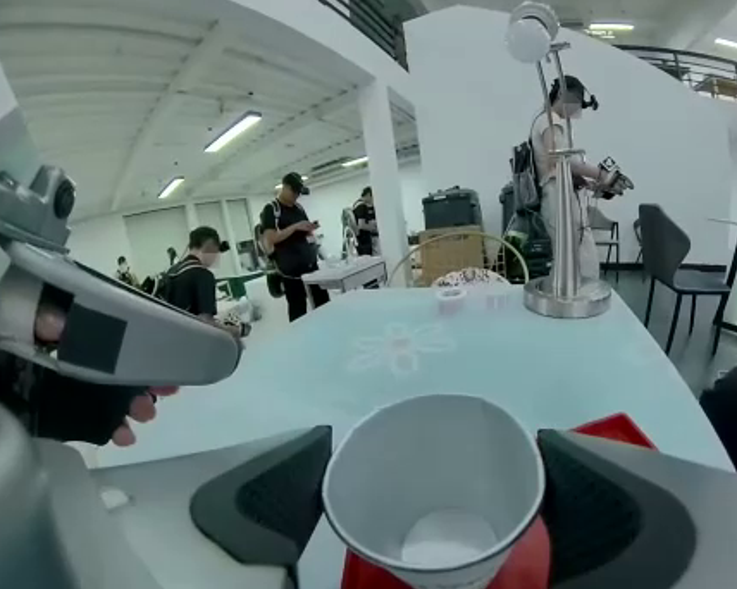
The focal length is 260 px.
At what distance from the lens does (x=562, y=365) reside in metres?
0.21

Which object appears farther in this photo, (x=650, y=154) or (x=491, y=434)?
(x=650, y=154)

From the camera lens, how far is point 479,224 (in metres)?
2.43

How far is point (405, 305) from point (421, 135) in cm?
311.2

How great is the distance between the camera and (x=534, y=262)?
1.98 meters

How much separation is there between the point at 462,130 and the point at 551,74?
1181 millimetres

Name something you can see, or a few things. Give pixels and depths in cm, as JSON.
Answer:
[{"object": "cup", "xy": [436, 484], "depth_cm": 9.4}]

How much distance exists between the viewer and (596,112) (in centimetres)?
171.1

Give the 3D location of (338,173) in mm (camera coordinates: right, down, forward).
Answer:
(-683, -2471, 5229)

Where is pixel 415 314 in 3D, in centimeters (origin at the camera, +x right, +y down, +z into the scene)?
(8.2, 3.5, 45.3)

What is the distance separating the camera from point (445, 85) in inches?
99.53

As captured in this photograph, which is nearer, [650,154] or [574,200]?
[574,200]

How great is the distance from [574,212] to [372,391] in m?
0.38

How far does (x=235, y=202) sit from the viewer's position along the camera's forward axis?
5.57m

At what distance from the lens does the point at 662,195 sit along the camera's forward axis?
1523 mm

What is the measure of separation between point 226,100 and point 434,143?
7.997 feet

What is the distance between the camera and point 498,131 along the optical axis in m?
2.35

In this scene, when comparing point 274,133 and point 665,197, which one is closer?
point 665,197
